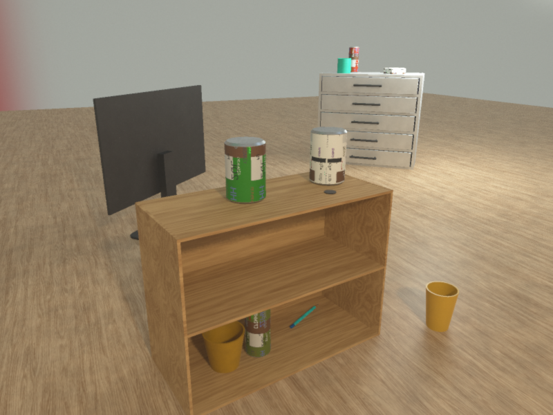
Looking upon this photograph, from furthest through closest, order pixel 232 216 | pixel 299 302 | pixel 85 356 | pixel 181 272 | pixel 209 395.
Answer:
pixel 299 302 → pixel 85 356 → pixel 209 395 → pixel 232 216 → pixel 181 272

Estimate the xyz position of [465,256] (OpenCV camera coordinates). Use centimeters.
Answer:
(58.4, 15.0, 139.0)

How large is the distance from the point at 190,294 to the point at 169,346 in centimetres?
9.8

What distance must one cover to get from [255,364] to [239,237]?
261 mm

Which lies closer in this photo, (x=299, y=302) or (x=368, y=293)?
(x=368, y=293)

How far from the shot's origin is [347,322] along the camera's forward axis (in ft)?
3.419

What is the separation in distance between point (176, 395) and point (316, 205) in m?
0.428

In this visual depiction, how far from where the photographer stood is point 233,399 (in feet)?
2.668

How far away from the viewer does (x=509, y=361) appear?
0.922 m

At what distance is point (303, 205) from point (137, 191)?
0.763 m

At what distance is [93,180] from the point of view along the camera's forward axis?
7.175 feet

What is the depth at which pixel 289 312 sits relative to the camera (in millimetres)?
1083

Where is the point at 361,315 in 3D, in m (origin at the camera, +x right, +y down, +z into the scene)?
(0.196, 0.249, 1.041)

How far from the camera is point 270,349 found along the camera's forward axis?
93.8cm

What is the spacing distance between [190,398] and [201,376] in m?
0.114

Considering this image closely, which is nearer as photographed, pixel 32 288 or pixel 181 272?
pixel 181 272

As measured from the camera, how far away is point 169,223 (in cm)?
72.3

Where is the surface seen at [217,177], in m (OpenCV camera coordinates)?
(-0.294, -0.149, 2.239)

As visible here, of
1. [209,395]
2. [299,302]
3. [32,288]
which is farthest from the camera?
[32,288]

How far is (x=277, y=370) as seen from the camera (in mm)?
887

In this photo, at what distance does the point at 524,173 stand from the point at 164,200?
2.117 metres

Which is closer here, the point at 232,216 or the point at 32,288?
the point at 232,216

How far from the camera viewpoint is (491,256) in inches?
54.57
